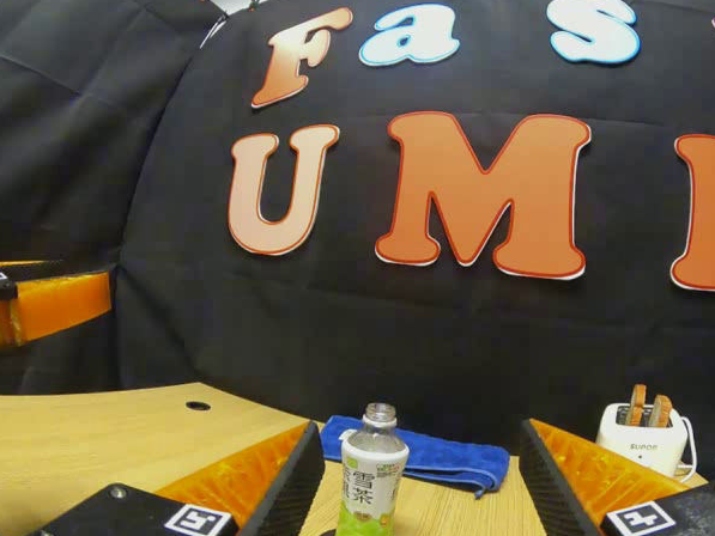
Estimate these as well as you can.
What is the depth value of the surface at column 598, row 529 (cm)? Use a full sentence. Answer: The z-distance from the camera to the surface at column 598, row 529 is 5.7 cm.
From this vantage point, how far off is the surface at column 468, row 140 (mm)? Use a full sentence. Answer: From where the picture was taken, the surface at column 468, row 140 is about 597 mm away.
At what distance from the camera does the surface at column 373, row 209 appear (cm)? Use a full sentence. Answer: Relative to the camera, the surface at column 373, row 209 sits at a depth of 66.3 cm.
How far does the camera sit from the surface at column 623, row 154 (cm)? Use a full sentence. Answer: In this image, the depth of the surface at column 623, row 154 is roughly 47.2 cm.
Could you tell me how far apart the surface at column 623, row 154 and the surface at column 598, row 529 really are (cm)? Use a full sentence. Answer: The surface at column 623, row 154 and the surface at column 598, row 529 sit about 61.6 cm from each other.
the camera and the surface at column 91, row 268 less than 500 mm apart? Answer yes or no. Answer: no
